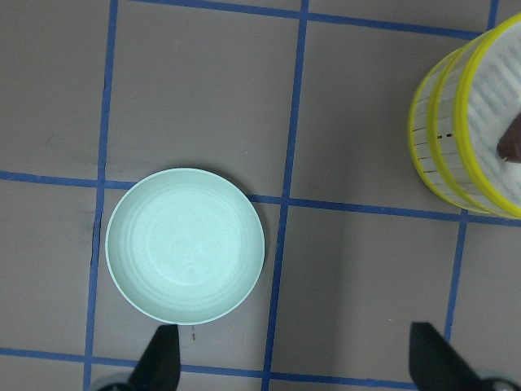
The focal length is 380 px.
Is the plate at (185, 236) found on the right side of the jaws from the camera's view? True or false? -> false
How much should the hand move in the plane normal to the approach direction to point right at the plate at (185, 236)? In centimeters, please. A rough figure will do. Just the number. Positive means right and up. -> (-12, -3)
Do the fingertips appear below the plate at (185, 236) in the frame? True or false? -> true
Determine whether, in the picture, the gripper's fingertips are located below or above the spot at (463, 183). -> below
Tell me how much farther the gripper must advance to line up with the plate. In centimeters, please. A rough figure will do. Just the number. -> 34
